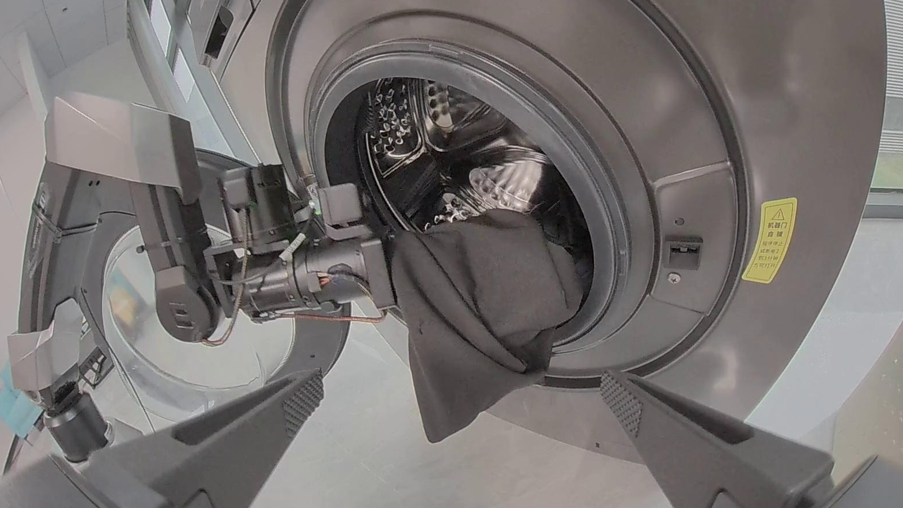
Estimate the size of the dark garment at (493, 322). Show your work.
Physical span ≈ 12.7 cm
Endpoints: (468, 219), (510, 391)
Span in pixels = √((510 − 468)² + (391 − 219)²) = 177 px
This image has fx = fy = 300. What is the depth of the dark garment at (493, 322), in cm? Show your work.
Depth = focal length × physical span ÷ span in pixels = 300 × 12.7 ÷ 177 = 21.5 cm
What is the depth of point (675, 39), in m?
0.09
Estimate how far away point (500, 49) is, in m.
0.14
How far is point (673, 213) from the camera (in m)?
0.14
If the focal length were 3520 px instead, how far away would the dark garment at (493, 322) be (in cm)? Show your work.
Depth = focal length × physical span ÷ span in pixels = 3520 × 12.7 ÷ 177 = 252.6 cm
